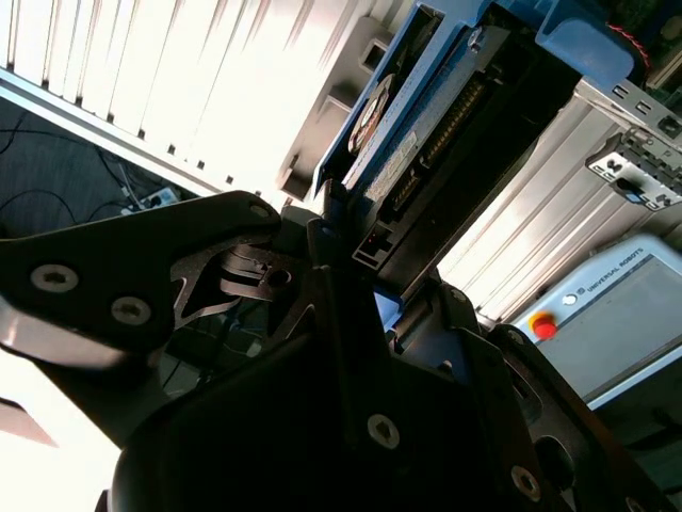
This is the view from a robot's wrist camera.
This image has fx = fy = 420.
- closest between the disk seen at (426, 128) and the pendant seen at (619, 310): the disk
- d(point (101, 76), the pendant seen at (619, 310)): 28.4 in
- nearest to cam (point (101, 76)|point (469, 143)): point (469, 143)
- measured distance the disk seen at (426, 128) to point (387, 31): 14.8 in
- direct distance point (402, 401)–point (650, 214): 23.4 in
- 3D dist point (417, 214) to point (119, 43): 19.4 in
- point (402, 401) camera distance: 3.0 in
